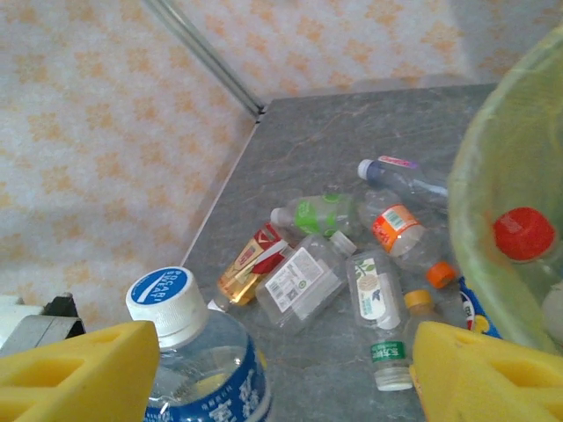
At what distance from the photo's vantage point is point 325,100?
2.436ft

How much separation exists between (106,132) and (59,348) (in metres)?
0.694

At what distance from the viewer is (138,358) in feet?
0.267

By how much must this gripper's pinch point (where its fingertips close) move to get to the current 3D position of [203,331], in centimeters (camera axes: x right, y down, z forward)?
(-3.8, 2.2, 6.7)

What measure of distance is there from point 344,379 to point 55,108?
2.126 ft

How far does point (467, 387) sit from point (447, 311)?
395mm

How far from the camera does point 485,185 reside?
0.634 feet

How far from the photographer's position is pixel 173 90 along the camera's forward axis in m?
0.758

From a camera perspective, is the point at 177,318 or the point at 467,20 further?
the point at 467,20

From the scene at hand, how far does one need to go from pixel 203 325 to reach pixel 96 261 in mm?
643

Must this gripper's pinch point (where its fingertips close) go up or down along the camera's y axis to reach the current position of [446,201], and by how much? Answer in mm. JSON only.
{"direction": "up", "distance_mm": 43}

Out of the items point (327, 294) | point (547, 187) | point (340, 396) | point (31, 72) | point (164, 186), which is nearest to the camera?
point (547, 187)

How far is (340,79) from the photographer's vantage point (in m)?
0.685

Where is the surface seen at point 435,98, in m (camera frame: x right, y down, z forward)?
(0.254, -0.187, 0.580)

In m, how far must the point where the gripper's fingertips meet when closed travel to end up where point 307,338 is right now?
0.442

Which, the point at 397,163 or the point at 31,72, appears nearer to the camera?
the point at 397,163

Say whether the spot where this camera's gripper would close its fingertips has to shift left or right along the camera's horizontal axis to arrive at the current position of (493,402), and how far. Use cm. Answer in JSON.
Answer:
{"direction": "right", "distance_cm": 3.6}

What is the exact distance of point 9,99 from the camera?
556 mm

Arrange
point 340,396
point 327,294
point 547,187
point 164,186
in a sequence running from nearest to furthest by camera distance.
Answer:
point 547,187, point 340,396, point 327,294, point 164,186

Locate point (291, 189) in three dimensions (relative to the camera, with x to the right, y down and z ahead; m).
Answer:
(0.013, -0.036, 0.672)

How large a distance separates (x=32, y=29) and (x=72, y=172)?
24.2 cm

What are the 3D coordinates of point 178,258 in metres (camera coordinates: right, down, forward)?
(-0.260, 0.121, 0.835)

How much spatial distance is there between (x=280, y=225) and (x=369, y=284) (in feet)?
0.639

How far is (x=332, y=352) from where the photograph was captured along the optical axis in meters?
0.473

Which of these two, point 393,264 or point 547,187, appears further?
point 393,264

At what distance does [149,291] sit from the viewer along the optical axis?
152 mm

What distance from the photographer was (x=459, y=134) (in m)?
0.520
